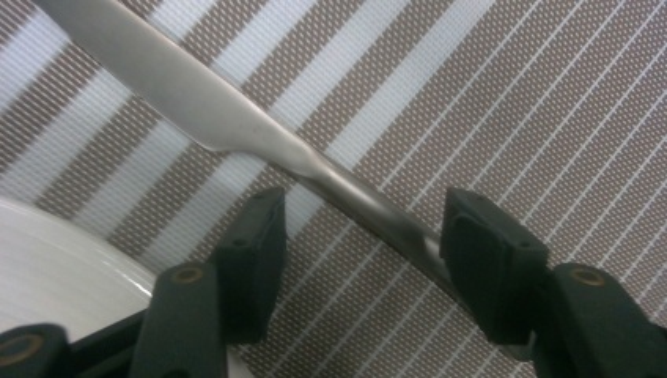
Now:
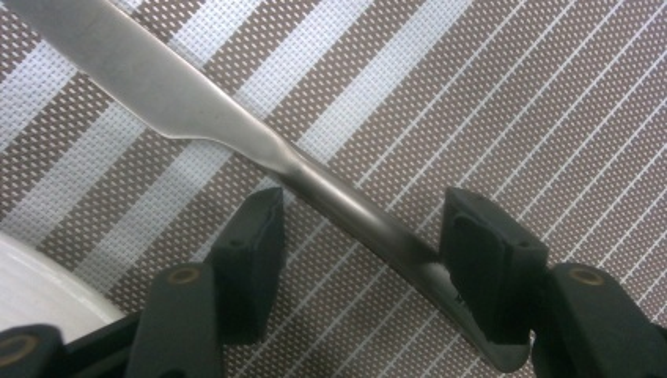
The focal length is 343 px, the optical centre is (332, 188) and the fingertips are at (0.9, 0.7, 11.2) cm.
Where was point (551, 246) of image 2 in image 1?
[554, 245]
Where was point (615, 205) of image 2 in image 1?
[616, 201]
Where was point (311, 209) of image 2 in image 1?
[338, 212]
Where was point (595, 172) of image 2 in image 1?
[596, 171]
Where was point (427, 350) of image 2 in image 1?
[448, 342]
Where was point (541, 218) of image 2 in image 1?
[548, 216]
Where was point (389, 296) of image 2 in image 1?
[411, 292]
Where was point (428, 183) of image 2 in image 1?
[444, 186]
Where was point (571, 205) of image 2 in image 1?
[575, 202]
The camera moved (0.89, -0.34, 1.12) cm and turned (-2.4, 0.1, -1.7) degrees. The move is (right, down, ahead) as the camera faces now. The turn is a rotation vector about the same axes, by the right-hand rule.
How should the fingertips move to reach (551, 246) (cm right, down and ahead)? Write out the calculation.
Match in image 1: (554, 245)
Lens distortion: small
Without the rotation = (554, 245) rotated by (2.4, -0.1, 1.7) degrees = (550, 237)
Parallax in y = 237 - 246 = -9 px, too small to triangulate
Estimated depth ~ 13.3 cm
Right of the camera = (x - centre x) * depth / focal length = (551 - 332) * 13.3 / 343 = 8.5 cm
Down from the camera = (y - centre y) * depth / focal length = (246 - 188) * 13.3 / 343 = 2.2 cm
From the fingertips = (right, down, depth) - fingertips = (8.5, 2.2, 13.3) - (0.9, 0.7, 11.2) = (7.6, 1.5, 2.1) cm
Would closing now pinch that exact spot? no
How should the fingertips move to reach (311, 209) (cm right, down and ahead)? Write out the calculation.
Match in image 1: (338, 212)
Lens distortion: small
Without the rotation = (338, 212) rotated by (2.4, -0.1, 1.7) degrees = (337, 198)
Parallax in x = 337 - 311 = 26 px
Pixels from centre = 337 - 332 = 5 px
Depth = (focal length * move right - pixels from centre * move ahead) / parallax = (343 * 0.89 - 5 * 1.12) / 26 = (305.27 - 5.6) / 26 = 299.67 / 26 = 11.5 cm
Right of the camera = (x - centre x) * depth / focal length = (311 - 332) * 11.5 / 343 = -0.7 cm
Down from the camera = (y - centre y) * depth / focal length = (209 - 188) * 11.5 / 343 = 0.7 cm
From the fingertips = (right, down, depth) - fingertips = (-0.7, 0.7, 11.5) - (0.9, 0.7, 11.2) = (-1.6, 0.0, 0.3) cm
Would closing now pinch that exact spot? yes
